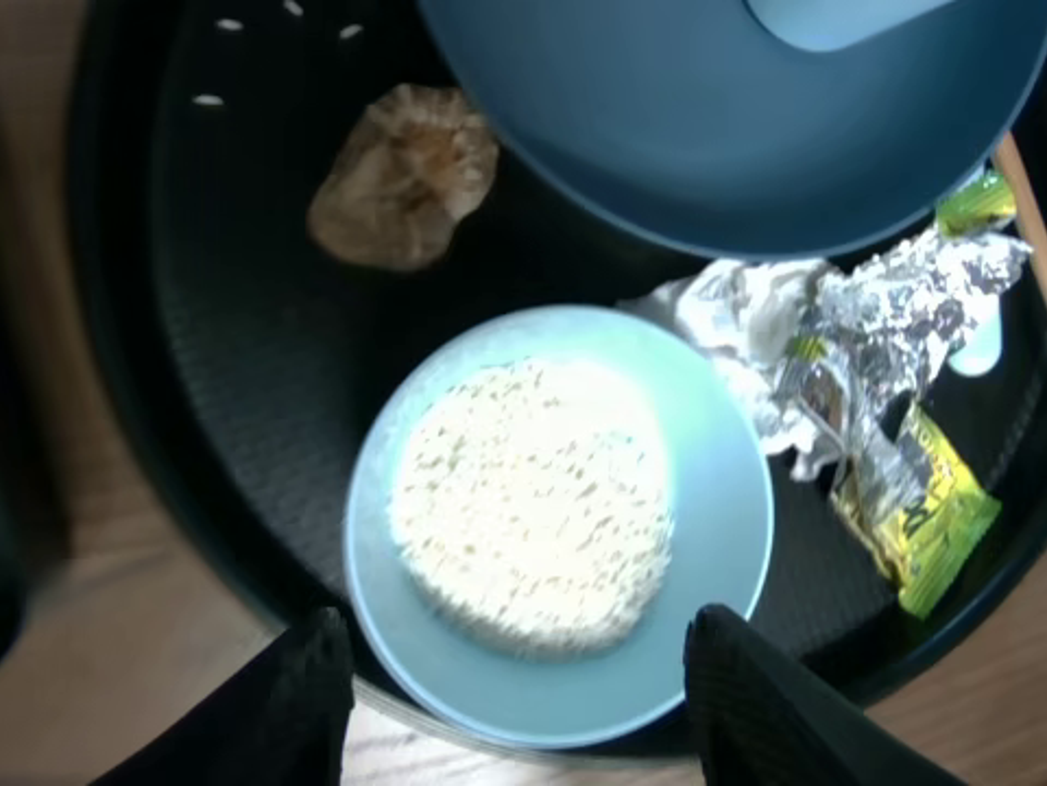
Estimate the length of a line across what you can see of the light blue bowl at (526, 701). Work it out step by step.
Actual size ≈ 12.3 cm
Opposite edges: (415, 700), (692, 351)
Size in the image = sqrt((692 - 415)^2 + (700 - 351)^2) = 446 px
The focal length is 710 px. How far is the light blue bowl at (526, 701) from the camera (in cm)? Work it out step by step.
Depth = focal length * actual size / size in the image = 710 * 12.3 / 446 = 19.6 cm
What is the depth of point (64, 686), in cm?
21.6
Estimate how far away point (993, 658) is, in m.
0.278
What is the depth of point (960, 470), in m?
0.265
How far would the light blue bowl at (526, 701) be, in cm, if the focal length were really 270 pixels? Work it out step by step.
Depth = focal length * actual size / size in the image = 270 * 12.3 / 446 = 7.4 cm
